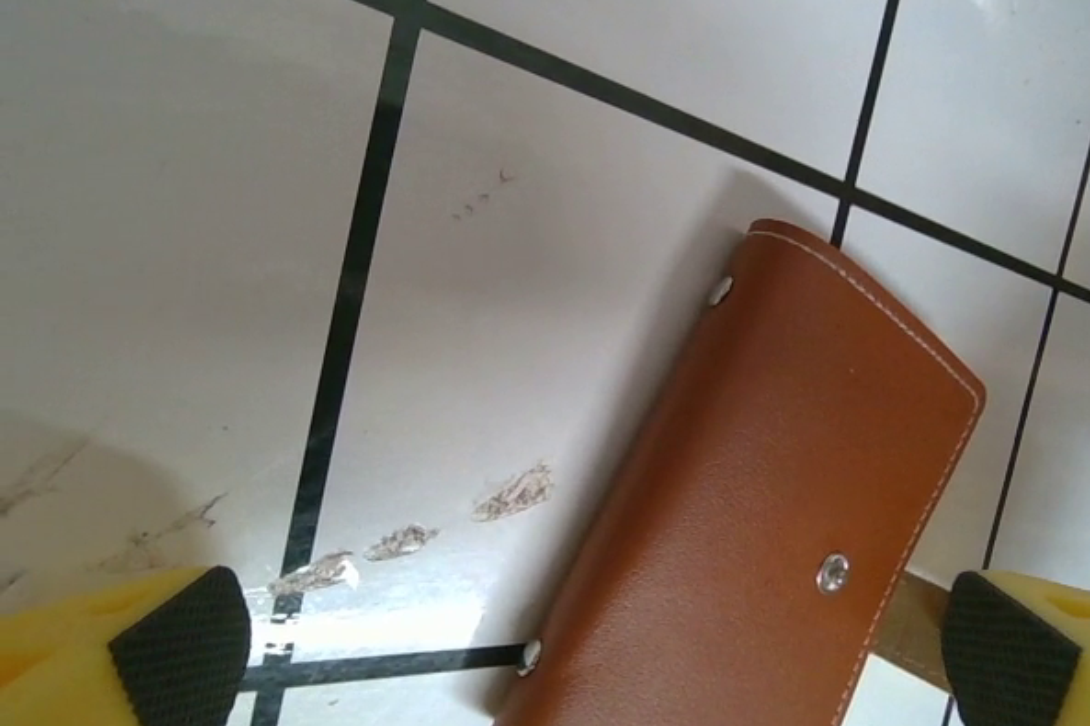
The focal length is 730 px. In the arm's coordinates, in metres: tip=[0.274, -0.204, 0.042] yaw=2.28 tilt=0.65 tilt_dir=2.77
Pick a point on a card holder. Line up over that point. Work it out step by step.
Card holder: pixel (772, 519)
Spot straight below the gripper: (479, 512)
Gap right in the image ≈ 0.051 m
Gap up in the image ≈ -0.007 m
Image right, in the arm's axes = (cos(yaw), sin(yaw)) = (cos(2.28), sin(2.28)) = (-0.651, 0.759)
Image up, in the arm's axes = (-sin(yaw), cos(yaw)) = (-0.759, -0.651)
Move = gap right × image right + gap up × image up = 0.051 × (-0.651, 0.759) + (-0.007) × (-0.759, -0.651) = (-0.028, 0.043) m
New position = tip + move = (0.274, -0.204) + (-0.028, 0.043) = (0.246, -0.161) m
Length of the move = √((-0.028)² + 0.043²) = 0.051 m
Lined up to begin with (within 0.02 m)? 0.051 ≥ 0.02, so no
